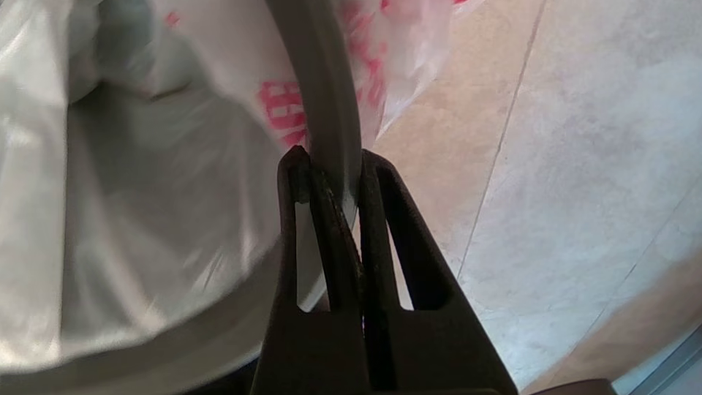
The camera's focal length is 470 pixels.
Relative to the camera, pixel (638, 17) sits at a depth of 0.457 m.
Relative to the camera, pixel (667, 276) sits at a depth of 0.821 m.
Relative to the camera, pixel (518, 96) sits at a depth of 0.495 m.
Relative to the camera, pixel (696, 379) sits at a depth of 0.993 m.
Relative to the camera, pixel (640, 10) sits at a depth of 0.452 m.
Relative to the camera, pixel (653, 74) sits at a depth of 0.510 m.
